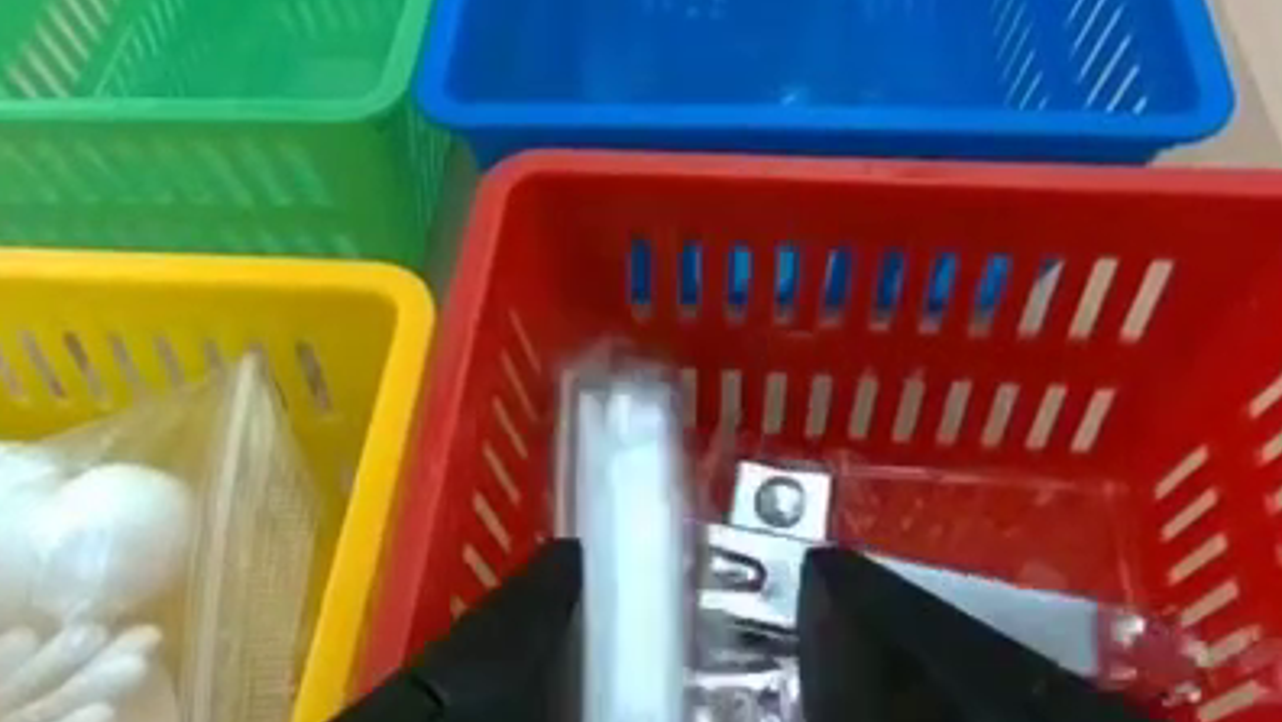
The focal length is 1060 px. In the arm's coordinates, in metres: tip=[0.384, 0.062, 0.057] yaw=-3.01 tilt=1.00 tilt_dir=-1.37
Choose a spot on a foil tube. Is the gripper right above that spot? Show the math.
Foil tube: at (623, 590)
Where the gripper would land: (691, 673)
Error right in the image ≈ -0.007 m
Error up in the image ≈ 0.010 m
Image right, in the arm's axes = (cos(yaw), sin(yaw)) = (cos(-3.01), sin(-3.01)) = (-0.991, -0.131)
Image up, in the arm's axes = (-sin(yaw), cos(yaw)) = (0.131, -0.991)
Move = error right · image right + error up · image up = -0.007 · (-0.991, -0.131) + 0.010 · (0.131, -0.991) = (0.008, -0.009) m
Goal = tip + move = (0.384, 0.062) + (0.008, -0.009) = (0.392, 0.053) m
Length of the move = √(0.008² + (-0.009)²) = 0.012 m
Lined up (within 0.02 m)? 0.012 < 0.02, so yes
